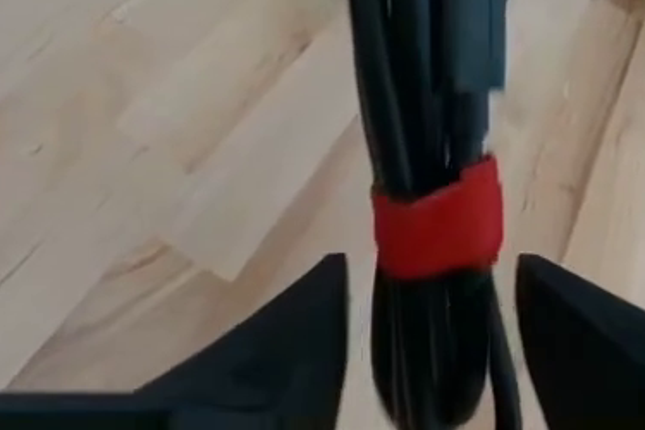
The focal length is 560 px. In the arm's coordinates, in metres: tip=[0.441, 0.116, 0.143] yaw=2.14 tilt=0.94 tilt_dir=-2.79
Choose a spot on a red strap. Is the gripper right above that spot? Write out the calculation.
Red strap: at (437, 233)
Going straight down, the gripper lands at: (439, 274)
Offset right in the picture ≈ -0.009 m
Offset up in the picture ≈ -0.003 m
Picture right, in the arm's axes = (cos(yaw), sin(yaw)) = (cos(2.14), sin(2.14)) = (-0.539, 0.842)
Picture up, in the arm's axes = (-sin(yaw), cos(yaw)) = (-0.842, -0.539)
Move = offset right × picture right + offset up × picture up = -0.009 × (-0.539, 0.842) + (-0.003) × (-0.842, -0.539) = (0.007, -0.006) m
Target = tip + move = (0.441, 0.116) + (0.007, -0.006) = (0.448, 0.110) m
Distance to move = √(0.007² + (-0.006)²) = 0.009 m
Lined up (within 0.02 m)? 0.009 < 0.02, so yes
